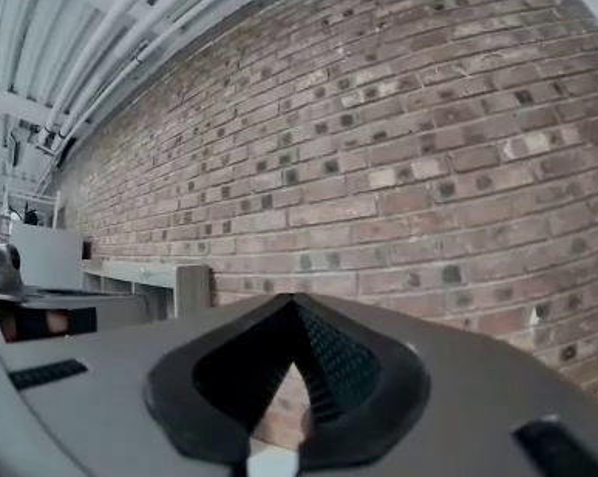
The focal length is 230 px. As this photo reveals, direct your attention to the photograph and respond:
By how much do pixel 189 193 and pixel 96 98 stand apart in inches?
52.12

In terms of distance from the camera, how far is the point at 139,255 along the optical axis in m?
0.963

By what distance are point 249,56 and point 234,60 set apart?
84mm

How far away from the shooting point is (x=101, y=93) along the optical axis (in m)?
1.103

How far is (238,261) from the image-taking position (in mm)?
698

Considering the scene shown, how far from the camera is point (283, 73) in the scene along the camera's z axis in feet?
2.097

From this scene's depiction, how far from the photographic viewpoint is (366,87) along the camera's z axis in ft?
1.712

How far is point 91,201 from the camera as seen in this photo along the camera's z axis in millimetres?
1344

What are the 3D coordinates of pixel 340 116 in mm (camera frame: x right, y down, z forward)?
(114, -319, 556)

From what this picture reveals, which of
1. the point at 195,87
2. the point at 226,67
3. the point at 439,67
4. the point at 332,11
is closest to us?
the point at 439,67

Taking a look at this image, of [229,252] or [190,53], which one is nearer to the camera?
[229,252]

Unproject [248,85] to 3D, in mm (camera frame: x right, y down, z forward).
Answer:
(-187, -543, 707)

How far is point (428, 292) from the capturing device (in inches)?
18.61

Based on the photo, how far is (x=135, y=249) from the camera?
3.239 ft

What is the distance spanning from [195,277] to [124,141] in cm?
113.2

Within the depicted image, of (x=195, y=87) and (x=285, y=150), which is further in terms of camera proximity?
(x=195, y=87)

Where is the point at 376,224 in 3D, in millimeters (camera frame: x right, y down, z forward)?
(176, -28, 523)

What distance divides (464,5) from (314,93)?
1.776 ft

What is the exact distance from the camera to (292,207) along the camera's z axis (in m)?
0.620

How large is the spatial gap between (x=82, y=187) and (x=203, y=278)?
1.762 metres

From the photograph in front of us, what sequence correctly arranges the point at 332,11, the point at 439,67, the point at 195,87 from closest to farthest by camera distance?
the point at 439,67 < the point at 332,11 < the point at 195,87

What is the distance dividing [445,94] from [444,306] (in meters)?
0.483
